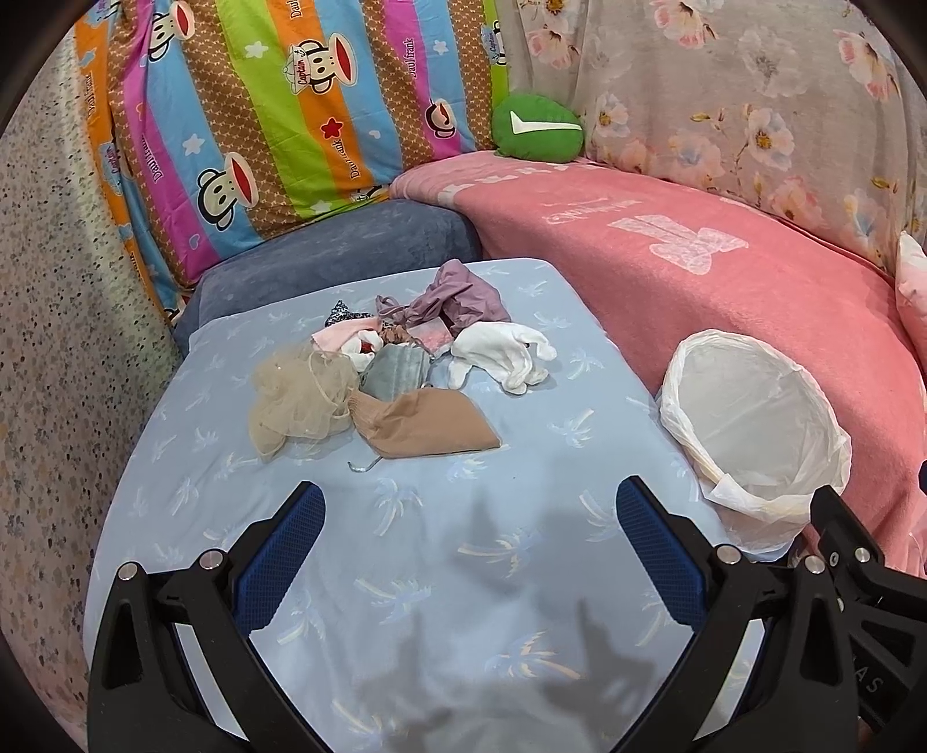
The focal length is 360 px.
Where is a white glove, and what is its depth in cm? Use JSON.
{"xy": [504, 354], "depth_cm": 35.8}
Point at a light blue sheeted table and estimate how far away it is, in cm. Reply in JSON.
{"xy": [493, 580], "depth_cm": 21.7}
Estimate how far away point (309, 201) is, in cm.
90.4
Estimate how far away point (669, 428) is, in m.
0.283
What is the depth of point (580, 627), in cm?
18.4
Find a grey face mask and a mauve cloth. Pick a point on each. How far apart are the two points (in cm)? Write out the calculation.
Grey face mask: pixel (397, 371), depth ≈ 32.2 cm
Mauve cloth: pixel (458, 299), depth ≈ 37.3 cm
Gap across the image ≈ 9.5 cm
Depth gap = 37.3 - 32.2 = 5.1 cm
Straight-line distance = √(gap across the image² + depth gap²) = √(9.5² + 5.1²) = 10.8 cm
